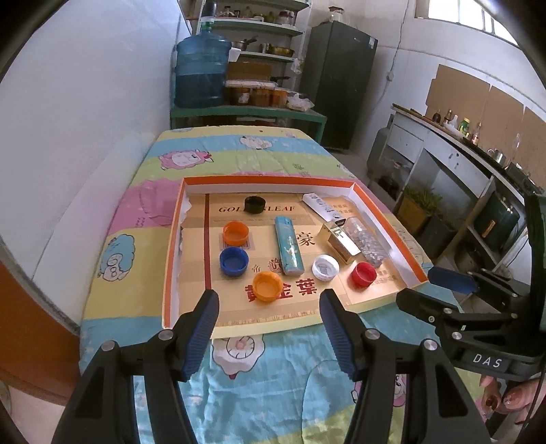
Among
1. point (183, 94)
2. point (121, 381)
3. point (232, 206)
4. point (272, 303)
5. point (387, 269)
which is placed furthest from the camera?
point (183, 94)

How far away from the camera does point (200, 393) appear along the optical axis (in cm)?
12.9

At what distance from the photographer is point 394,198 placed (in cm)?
132.8

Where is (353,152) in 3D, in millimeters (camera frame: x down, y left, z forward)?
(-1043, -1006, 2270)

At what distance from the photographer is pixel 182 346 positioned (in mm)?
69

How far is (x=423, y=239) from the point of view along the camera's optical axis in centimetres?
111.0

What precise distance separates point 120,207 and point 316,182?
13.02 inches

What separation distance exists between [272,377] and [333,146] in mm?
2398

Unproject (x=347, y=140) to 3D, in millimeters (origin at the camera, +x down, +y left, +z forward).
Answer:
(-1116, -893, 2121)

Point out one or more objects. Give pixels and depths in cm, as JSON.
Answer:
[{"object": "round orange plastic cap", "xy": [267, 286], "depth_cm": 21.0}, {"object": "shallow orange-rimmed cardboard tray", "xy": [380, 219], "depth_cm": 30.3}, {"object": "cartoon-print quilt", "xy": [191, 160], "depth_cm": 40.5}]

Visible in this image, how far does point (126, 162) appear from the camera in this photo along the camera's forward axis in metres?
0.32

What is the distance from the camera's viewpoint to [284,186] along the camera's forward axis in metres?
0.34

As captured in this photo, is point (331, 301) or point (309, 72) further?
point (309, 72)

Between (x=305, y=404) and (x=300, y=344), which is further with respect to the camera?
(x=300, y=344)

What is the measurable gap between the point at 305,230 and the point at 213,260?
130mm

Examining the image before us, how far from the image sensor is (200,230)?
0.25 meters

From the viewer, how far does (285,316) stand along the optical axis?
194 mm

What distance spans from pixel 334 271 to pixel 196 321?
180 millimetres
